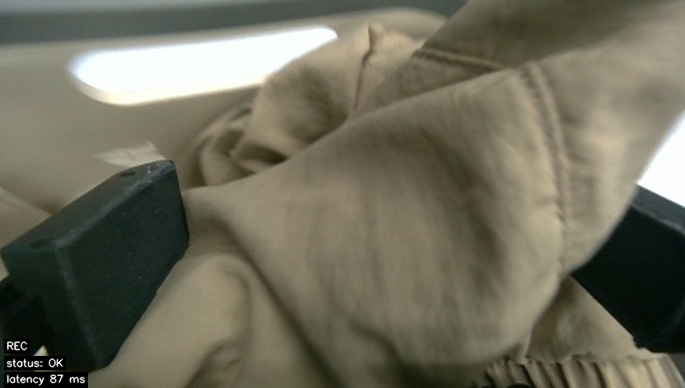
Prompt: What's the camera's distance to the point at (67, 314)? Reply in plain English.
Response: It's roughly 5.5 centimeters from the lens.

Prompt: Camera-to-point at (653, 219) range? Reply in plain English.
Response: 6.0 centimeters, roughly.

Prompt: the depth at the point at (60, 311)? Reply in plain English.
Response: I'd say 5.5 centimeters.

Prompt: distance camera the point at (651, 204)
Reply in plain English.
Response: Estimated at 6.3 centimeters.

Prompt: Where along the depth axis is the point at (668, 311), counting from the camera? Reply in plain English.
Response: I'd estimate 5.9 centimeters.

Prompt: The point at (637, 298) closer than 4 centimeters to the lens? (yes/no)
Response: no

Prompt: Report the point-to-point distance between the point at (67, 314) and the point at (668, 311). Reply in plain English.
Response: 9.9 centimeters

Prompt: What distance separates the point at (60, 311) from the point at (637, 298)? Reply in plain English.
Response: Around 9.9 centimeters, point to point.

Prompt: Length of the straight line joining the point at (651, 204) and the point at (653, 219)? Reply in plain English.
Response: ~0.5 centimeters

